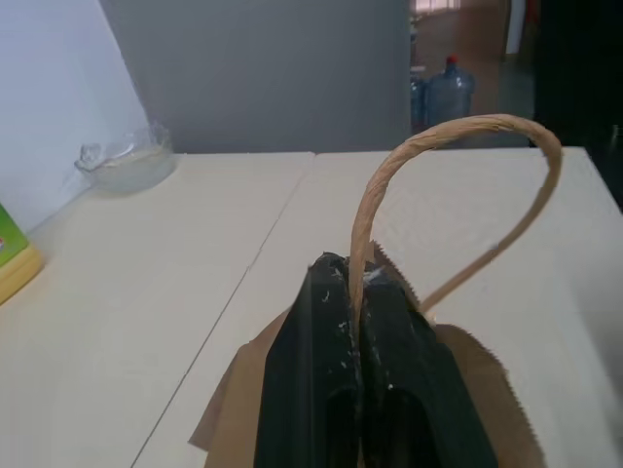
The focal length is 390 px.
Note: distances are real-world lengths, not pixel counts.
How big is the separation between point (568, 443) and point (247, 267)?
31.9 cm

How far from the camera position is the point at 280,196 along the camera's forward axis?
21.53 inches

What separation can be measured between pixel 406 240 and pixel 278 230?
0.156 m

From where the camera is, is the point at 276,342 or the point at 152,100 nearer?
the point at 276,342

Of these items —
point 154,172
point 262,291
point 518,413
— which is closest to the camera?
point 518,413

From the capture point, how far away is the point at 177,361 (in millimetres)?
343

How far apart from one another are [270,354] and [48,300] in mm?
485

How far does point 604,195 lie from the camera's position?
426mm

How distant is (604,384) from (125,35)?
0.823 meters

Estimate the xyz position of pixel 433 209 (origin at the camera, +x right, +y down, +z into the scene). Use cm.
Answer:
(14.6, -3.2, 46.0)

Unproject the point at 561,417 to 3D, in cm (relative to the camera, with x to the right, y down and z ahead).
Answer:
(16.8, 12.2, 25.5)

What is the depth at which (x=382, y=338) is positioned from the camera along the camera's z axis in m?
0.063

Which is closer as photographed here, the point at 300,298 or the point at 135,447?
the point at 300,298

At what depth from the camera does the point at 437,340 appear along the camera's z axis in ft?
0.216

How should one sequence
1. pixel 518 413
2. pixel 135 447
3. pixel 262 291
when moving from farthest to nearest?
1. pixel 262 291
2. pixel 135 447
3. pixel 518 413

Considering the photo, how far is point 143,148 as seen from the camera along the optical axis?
695 millimetres

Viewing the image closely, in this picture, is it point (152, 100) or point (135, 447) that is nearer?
point (135, 447)

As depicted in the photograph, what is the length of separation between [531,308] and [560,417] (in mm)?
96

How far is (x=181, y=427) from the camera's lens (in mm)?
292

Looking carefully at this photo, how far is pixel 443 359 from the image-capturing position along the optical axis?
0.063 meters

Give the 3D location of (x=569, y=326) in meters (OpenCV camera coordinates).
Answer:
(0.210, 0.073, 0.308)

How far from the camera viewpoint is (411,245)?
414 mm

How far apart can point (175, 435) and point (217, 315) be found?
0.387 ft
